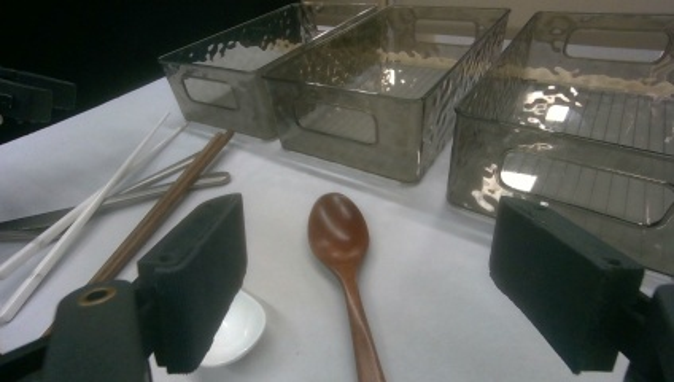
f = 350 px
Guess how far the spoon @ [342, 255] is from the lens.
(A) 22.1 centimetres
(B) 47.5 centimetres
(A) 22.1 centimetres
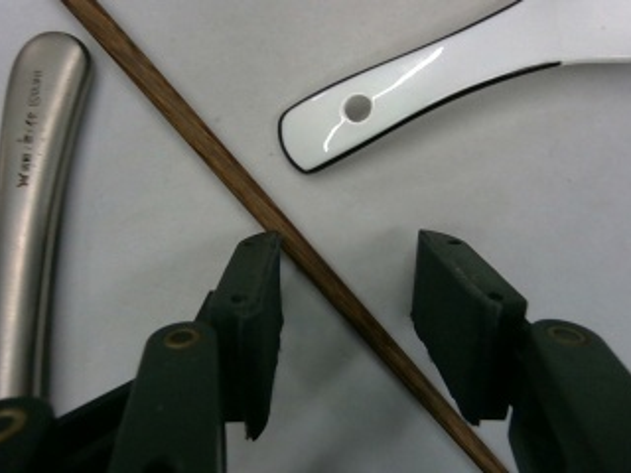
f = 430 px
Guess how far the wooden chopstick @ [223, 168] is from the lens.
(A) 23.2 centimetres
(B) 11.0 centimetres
(B) 11.0 centimetres
